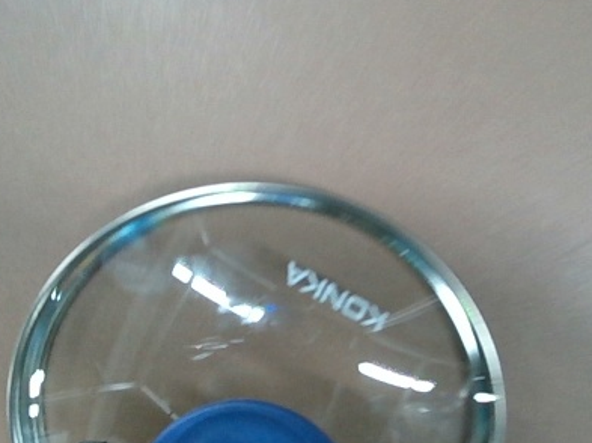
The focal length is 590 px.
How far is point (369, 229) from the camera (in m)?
0.197
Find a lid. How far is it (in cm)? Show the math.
Location: (279, 296)
Opposite edges: (9, 400), (500, 400)
Size in the image = 500 - 9 = 491 px
Actual size ≈ 17.4 cm
Depth = focal length * actual size / size in the image = 590 * 17.4 / 491 = 20.9 cm
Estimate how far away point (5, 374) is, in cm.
20.4
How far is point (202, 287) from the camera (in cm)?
19.9
